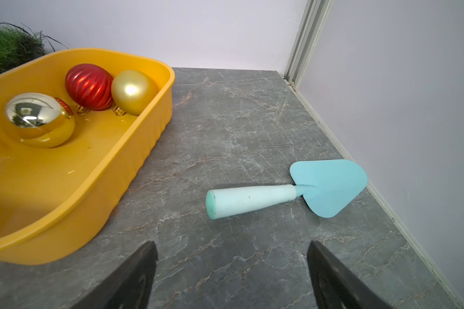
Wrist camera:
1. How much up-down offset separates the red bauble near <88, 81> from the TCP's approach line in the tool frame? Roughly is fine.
up by 6 cm
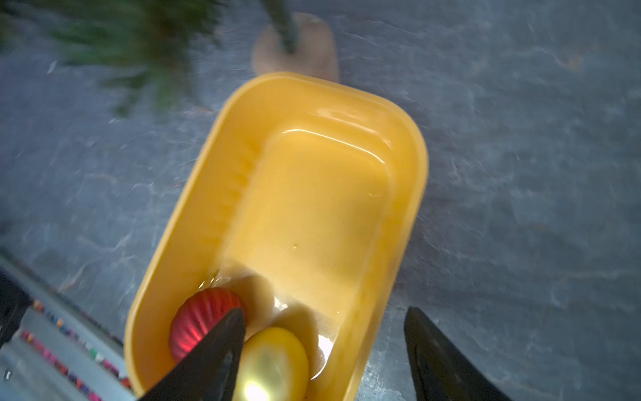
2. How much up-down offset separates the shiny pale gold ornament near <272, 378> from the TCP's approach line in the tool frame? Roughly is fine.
down by 9 cm
